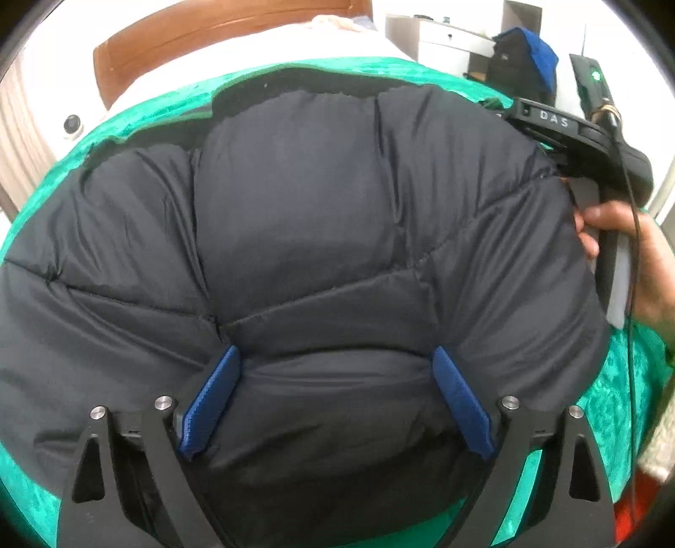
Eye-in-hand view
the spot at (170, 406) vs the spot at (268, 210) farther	the spot at (268, 210)
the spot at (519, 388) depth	7.7 cm
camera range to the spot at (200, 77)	77.6 cm
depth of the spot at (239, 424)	7.6 cm
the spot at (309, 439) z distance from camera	7.5 cm
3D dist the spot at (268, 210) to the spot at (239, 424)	7.8 cm
